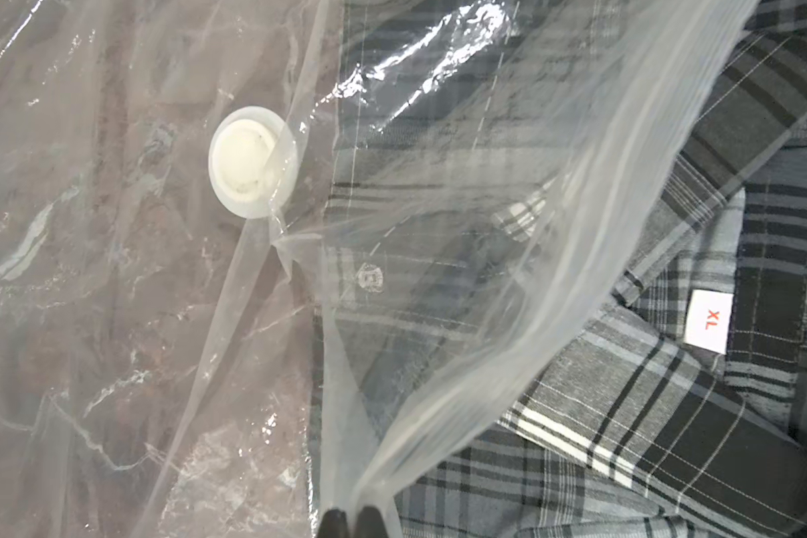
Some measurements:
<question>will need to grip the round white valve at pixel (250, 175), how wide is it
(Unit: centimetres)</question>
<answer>5.1 centimetres</answer>
